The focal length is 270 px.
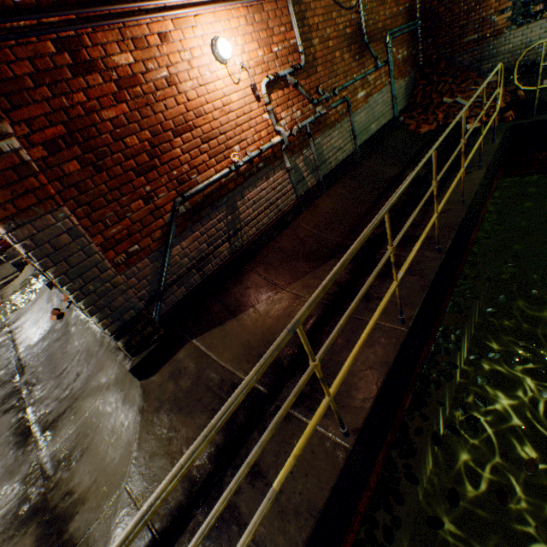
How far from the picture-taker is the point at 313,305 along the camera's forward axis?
1.55 meters

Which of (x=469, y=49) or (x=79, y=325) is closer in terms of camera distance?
(x=79, y=325)

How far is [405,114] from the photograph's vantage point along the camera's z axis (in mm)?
7168

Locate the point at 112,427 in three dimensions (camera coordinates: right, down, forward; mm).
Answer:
(-1664, 1593, 2824)

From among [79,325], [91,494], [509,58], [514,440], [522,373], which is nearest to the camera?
[91,494]

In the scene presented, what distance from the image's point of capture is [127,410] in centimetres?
282

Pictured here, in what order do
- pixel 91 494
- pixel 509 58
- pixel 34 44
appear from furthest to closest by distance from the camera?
1. pixel 509 58
2. pixel 91 494
3. pixel 34 44

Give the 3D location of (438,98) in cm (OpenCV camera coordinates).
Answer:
(442, -467, 730)

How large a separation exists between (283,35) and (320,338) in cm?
436

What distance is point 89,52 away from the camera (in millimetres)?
2443

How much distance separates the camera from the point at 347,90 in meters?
5.41

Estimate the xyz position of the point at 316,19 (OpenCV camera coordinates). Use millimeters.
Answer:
(710, -4184, 4500)

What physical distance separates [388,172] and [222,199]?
375cm

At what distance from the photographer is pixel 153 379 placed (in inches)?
115

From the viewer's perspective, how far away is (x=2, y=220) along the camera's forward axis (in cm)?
204

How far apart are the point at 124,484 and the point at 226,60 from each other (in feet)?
15.0

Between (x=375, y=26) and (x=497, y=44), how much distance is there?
348 cm

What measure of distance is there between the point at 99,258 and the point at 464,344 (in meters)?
7.25

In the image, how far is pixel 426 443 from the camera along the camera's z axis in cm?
459

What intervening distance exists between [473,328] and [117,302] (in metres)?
7.96

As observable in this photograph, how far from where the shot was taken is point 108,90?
2.58 metres

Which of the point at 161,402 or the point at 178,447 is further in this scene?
the point at 161,402

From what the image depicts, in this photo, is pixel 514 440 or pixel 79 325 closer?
pixel 79 325
